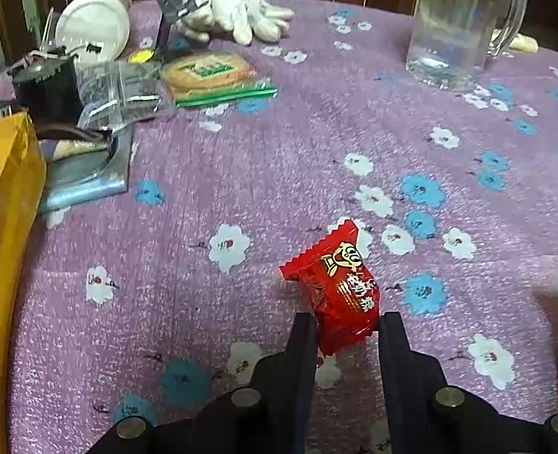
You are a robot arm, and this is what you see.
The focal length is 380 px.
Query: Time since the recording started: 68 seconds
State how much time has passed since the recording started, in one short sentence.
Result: 68 seconds have passed since the recording started.
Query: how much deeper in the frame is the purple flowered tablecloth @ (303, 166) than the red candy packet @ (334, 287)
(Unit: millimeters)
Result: 112
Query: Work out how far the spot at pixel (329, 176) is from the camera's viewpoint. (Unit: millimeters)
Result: 225
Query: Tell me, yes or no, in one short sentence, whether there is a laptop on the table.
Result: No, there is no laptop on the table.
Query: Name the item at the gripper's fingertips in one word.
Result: Packet
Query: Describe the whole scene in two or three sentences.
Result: A black two-fingered gripper reaches over a table covered with a purple cloth printed with white and blue flowers, with a small shiny red packet at its fingertips. Several items sit toward the back left, including clear plastic packaging, a round tan item in a green-edged wrapper and something white that looks like a glove. A clear glass container with a handle stands at the back right.
